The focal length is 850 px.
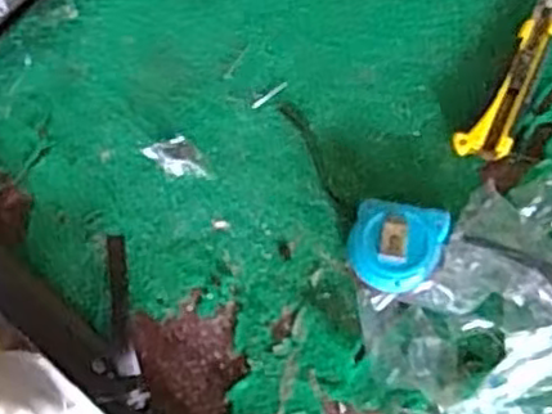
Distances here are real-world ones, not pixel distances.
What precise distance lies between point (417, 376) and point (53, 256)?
0.295 metres

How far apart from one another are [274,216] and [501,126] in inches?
7.54

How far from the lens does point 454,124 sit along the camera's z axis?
669 millimetres

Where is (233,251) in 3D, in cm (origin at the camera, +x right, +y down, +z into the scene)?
(-3.2, 3.5, 66.5)

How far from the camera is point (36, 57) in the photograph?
71.4 centimetres

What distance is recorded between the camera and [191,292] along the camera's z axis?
0.659m

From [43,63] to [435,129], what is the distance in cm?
32.3

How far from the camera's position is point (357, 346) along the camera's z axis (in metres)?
0.637

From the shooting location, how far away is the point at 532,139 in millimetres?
668

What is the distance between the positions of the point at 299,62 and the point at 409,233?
0.580ft

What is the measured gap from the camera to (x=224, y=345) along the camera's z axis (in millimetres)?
649

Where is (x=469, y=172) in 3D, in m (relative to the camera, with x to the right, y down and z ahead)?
(0.151, -0.027, 0.661)

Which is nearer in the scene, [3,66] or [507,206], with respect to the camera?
[507,206]

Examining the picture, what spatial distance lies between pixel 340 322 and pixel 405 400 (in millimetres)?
76

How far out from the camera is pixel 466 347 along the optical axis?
62.5cm

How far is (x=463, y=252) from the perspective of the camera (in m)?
0.629

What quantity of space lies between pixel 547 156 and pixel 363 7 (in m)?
0.197

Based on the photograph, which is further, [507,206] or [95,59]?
[95,59]

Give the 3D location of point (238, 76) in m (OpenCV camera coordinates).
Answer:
(-0.030, -0.106, 0.700)

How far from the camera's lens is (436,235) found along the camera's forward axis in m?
0.629
